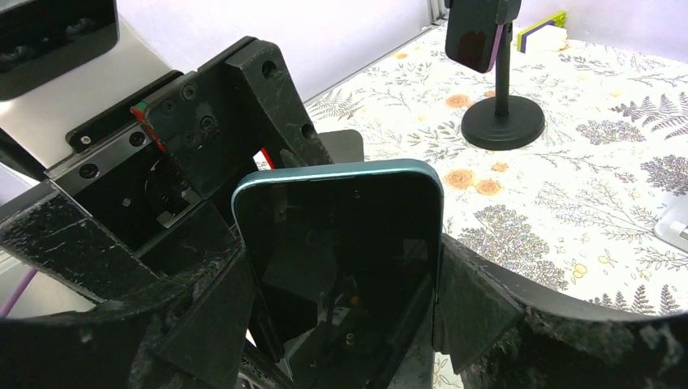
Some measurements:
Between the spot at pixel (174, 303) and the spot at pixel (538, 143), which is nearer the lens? spot at pixel (174, 303)
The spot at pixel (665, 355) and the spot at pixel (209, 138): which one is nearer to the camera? spot at pixel (665, 355)
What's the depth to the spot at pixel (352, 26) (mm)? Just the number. 788
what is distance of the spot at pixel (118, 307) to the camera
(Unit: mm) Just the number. 73
